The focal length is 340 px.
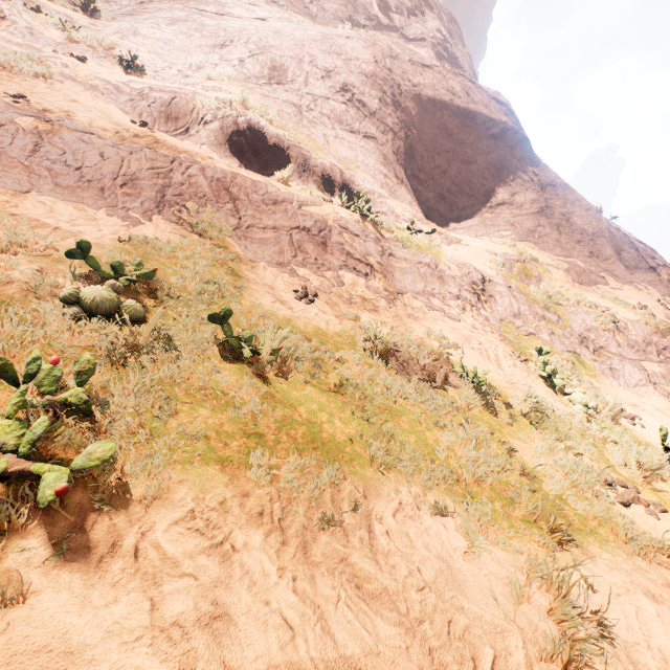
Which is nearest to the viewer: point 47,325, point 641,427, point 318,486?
point 318,486

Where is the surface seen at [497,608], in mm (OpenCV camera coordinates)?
(936, 1575, 1927)

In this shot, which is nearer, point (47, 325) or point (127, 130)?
point (47, 325)

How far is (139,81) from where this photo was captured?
29.8 ft

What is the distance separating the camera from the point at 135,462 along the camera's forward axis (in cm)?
187

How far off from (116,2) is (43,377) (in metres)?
23.8

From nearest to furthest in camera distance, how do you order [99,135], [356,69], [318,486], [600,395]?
[318,486] → [99,135] → [600,395] → [356,69]

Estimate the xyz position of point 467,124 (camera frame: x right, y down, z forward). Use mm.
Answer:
(6205, -9883, 15695)

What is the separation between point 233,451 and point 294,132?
10.5 metres

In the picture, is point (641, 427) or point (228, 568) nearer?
point (228, 568)

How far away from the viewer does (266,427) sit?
2650 mm

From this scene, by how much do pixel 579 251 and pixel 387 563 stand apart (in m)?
17.2

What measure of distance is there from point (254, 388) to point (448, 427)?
7.15 feet

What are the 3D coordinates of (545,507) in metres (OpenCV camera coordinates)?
(1.89, 1.54, 3.00)

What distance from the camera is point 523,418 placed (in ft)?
15.7

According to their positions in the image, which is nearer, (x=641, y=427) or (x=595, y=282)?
(x=641, y=427)

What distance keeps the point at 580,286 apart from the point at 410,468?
13.1 meters

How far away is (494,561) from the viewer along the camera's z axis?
2213 millimetres

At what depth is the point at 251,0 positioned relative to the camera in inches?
783

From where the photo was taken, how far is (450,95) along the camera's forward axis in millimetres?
15477

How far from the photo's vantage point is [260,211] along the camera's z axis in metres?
6.39

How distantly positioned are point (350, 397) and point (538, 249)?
13845 mm

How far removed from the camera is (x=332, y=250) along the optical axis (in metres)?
6.59
